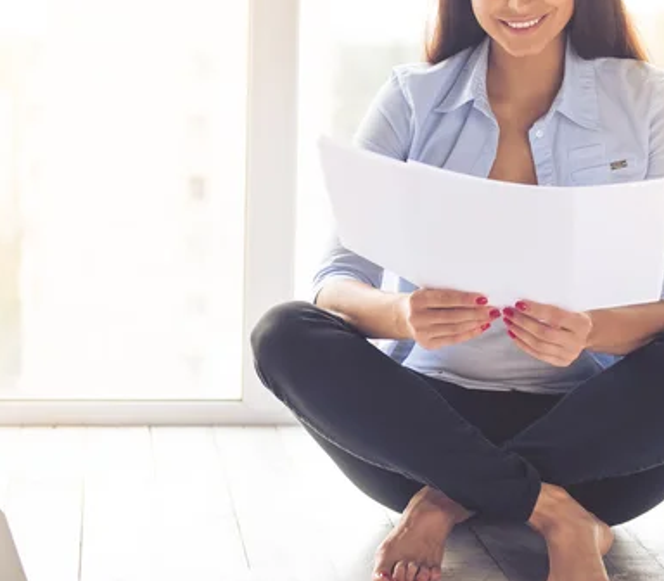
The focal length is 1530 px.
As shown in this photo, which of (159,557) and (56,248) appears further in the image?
(56,248)

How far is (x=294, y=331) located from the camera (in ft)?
7.00

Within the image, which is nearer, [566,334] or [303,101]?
[566,334]

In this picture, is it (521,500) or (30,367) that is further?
(30,367)

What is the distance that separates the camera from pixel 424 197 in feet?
5.79

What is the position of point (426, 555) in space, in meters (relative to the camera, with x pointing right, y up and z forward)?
(0.13, -0.36, 2.09)

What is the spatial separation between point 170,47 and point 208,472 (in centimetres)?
90

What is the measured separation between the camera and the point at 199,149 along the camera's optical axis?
10.3ft

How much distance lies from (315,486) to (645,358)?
79 cm

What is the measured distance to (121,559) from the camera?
85.6 inches

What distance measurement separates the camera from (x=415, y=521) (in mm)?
2128

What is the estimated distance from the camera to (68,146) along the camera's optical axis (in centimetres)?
310

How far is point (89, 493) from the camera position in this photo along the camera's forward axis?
8.41 ft

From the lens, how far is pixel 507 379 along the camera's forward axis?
2261 millimetres

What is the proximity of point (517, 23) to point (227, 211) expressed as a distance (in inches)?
44.0

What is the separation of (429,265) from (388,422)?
0.31 m

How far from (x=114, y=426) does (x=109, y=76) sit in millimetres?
709

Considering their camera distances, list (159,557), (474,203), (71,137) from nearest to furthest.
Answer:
(474,203) → (159,557) → (71,137)

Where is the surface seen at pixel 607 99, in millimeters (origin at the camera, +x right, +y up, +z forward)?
(409, 283, 2266)

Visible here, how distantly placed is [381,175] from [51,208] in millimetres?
1463

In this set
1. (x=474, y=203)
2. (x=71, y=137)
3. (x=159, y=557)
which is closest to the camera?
(x=474, y=203)

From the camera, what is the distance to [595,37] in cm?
228

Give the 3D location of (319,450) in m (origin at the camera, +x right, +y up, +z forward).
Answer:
(-0.02, -0.31, 2.95)
